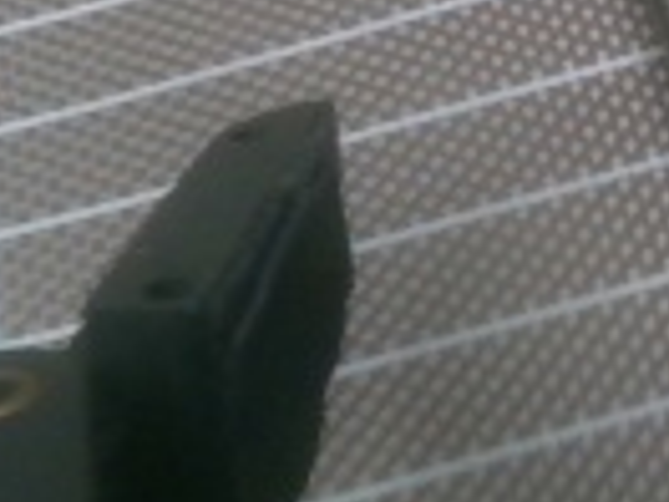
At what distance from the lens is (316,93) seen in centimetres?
12.9

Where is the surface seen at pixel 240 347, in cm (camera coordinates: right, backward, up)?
(-0.6, -7.5, -0.6)

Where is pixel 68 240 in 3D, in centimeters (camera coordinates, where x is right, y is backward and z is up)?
(-2.9, -13.2, 0.2)

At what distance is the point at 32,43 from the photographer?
0.453 ft

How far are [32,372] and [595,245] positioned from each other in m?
0.07

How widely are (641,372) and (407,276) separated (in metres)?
0.03

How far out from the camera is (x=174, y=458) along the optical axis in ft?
0.24

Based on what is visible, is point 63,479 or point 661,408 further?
point 661,408

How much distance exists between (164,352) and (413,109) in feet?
0.20

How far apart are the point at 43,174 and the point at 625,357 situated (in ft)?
0.23

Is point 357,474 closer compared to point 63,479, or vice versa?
point 63,479

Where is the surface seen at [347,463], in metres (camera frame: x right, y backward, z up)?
(0.002, -0.120, -0.022)

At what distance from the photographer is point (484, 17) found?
4.96 inches

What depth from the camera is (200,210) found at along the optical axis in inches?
3.26

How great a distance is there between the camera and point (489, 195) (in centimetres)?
12.2

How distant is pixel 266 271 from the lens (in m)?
0.08

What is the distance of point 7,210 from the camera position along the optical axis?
5.29 inches

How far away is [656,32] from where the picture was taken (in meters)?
0.12

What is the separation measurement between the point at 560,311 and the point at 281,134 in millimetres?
41
